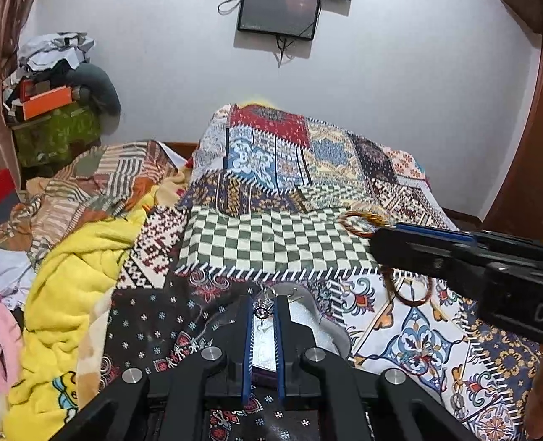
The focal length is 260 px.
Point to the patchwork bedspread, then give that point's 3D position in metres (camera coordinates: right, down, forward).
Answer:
(163,330), at (-0.102, 0.103, 0.214)

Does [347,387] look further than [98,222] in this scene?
No

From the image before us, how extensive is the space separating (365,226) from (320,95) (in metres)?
1.231

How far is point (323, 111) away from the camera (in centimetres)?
141.4

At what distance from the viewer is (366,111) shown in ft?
4.595

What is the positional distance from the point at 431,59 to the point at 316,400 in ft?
6.028

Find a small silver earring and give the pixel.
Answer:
(263, 313)

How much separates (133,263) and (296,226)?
0.710ft

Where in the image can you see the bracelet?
(371,219)

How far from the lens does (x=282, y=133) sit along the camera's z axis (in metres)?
0.703

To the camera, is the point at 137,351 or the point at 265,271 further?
the point at 265,271

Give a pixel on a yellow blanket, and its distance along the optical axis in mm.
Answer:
[67,271], 270 mm

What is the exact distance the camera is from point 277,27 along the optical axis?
105.4 cm

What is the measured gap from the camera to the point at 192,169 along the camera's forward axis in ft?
2.083

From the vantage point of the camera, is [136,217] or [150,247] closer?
[150,247]

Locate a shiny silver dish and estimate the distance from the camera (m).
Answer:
[326,337], 0.207 m

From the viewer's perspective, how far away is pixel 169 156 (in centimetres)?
87.1

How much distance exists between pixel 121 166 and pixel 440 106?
184.6 centimetres

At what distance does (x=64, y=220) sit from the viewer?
0.497m

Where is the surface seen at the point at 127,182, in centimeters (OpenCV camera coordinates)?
(-47.9, -13.6, 76.2)

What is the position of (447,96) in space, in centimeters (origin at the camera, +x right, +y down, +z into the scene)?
(118.6, -86.1, 128.9)

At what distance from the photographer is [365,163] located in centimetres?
72.8
